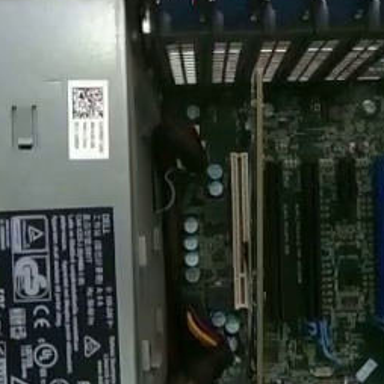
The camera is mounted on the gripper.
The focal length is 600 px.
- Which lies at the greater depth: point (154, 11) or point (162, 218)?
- point (162, 218)
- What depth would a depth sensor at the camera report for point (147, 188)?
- about 10.2 in
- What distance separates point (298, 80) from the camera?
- about 13.1 in
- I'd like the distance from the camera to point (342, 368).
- about 13.3 in
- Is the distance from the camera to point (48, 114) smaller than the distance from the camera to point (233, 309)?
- yep
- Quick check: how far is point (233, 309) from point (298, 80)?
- about 5.3 in
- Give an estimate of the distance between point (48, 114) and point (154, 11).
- about 2.5 in
